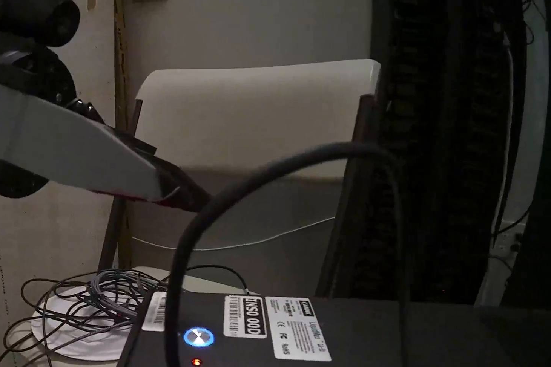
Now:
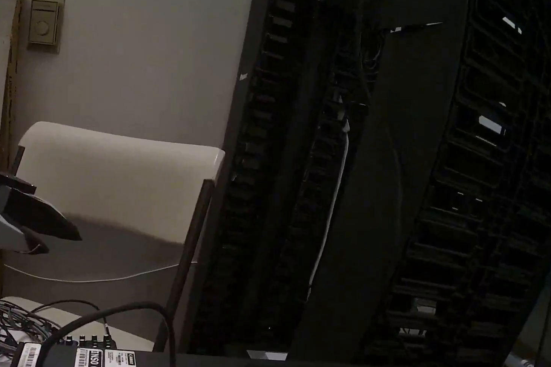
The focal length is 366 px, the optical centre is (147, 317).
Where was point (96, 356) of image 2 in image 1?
[254, 305]
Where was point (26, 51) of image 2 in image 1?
[132, 1]
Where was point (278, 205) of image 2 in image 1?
[447, 134]
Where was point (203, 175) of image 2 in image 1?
[359, 91]
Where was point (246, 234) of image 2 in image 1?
[410, 173]
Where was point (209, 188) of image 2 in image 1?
[369, 106]
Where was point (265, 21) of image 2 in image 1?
out of view
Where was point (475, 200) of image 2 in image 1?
out of view
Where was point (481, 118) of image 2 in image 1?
out of view
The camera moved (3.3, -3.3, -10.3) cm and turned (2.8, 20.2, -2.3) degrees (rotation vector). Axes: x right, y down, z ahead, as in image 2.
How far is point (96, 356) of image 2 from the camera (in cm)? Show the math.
Match in image 1: (254, 305)
Lens distortion: small
With the camera's turn undone = (254, 305) rotated by (-2.8, -20.2, 2.3) degrees = (122, 325)
Shift in y = 325 - 356 = -31 px
Pixels from centre = 325 - 317 = 8 px
Depth = (focal length * move down - pixels from centre * move ahead) / shift = (366 * (-3.3) - 8 * (-10.3)) / (-31) = (-1207.8 - (-82.4)) / (-31) = -1125.4 / (-31) = 36.3 cm
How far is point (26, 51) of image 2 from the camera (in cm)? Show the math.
Match in image 1: (132, 1)
Lens distortion: too large to triangulate
Depth ~ 89.2 cm
